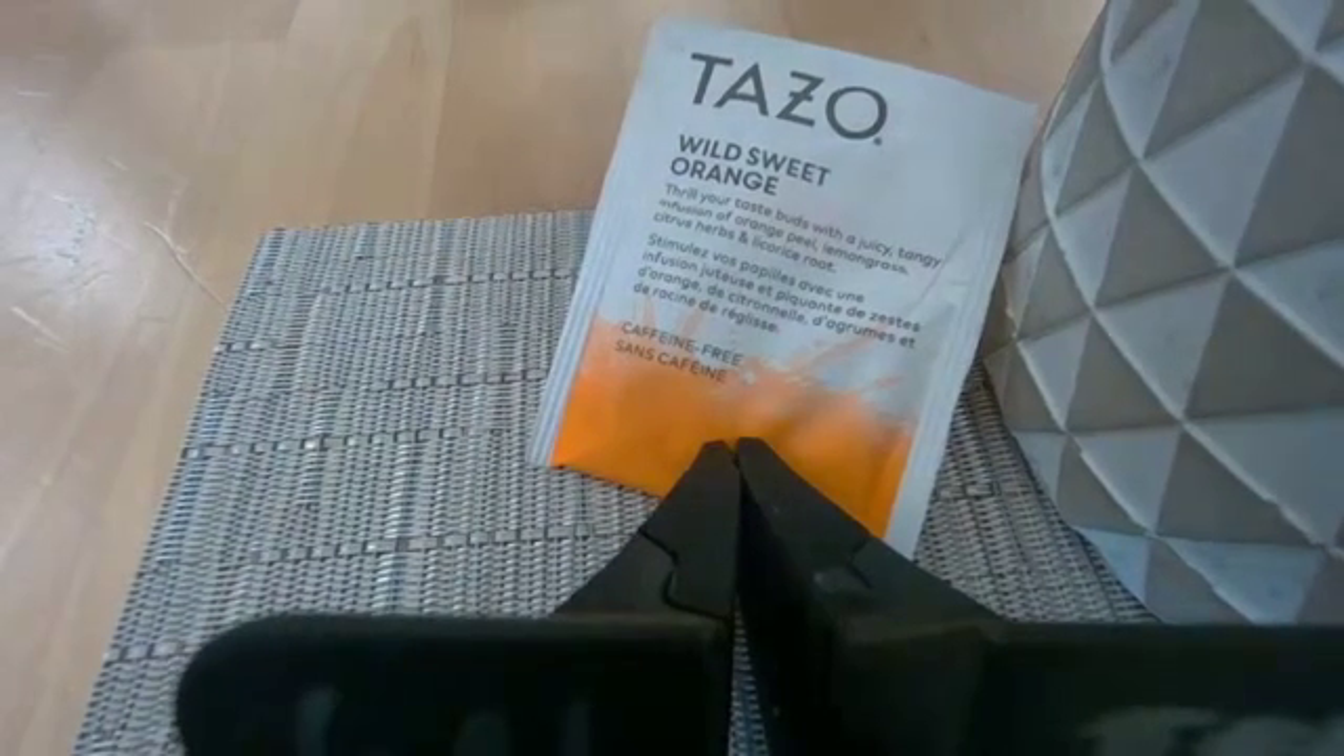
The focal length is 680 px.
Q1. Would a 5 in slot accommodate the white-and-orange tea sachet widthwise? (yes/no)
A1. Yes

